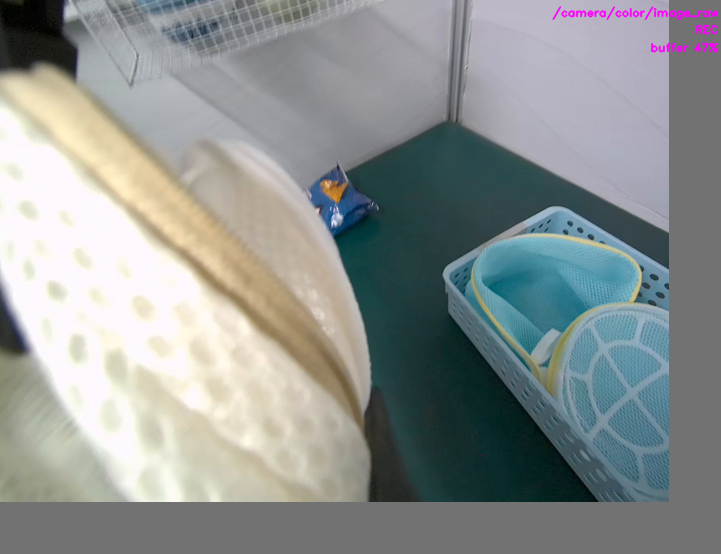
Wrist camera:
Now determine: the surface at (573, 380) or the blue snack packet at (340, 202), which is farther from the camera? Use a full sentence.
Comparing the blue snack packet at (340, 202) and the surface at (573, 380), the more distant object is the blue snack packet at (340, 202).
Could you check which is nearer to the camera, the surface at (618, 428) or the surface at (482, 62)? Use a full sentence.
Of the surface at (618, 428) and the surface at (482, 62), nearest the camera position is the surface at (618, 428).
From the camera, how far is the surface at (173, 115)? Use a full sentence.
The surface at (173, 115) has a depth from the camera of 0.528m.
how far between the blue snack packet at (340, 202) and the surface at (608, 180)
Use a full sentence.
The direct distance between the blue snack packet at (340, 202) and the surface at (608, 180) works out to 0.499m.
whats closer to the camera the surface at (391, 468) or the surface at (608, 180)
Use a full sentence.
In the comparison between the surface at (391, 468) and the surface at (608, 180), the closer to the camera is the surface at (391, 468).
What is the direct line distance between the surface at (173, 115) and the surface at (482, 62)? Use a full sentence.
The vector from the surface at (173, 115) to the surface at (482, 62) has a length of 0.679m.
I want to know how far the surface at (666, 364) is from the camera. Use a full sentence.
The photo places the surface at (666, 364) at a depth of 0.275m.
